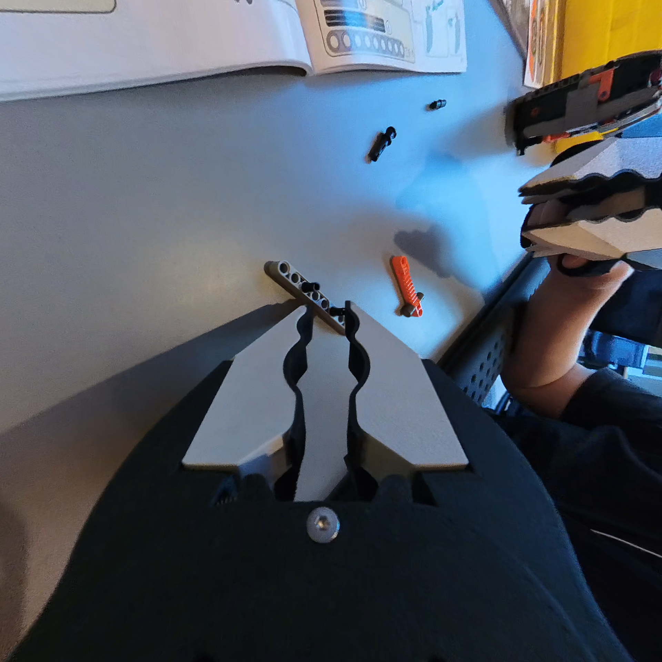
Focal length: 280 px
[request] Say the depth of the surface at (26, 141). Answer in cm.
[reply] 7.8cm
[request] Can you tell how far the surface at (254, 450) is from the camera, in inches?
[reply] 2.6in
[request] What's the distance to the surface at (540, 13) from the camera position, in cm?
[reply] 32.2cm
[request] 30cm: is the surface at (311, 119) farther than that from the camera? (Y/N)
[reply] N
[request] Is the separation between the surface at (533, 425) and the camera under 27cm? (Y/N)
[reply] N
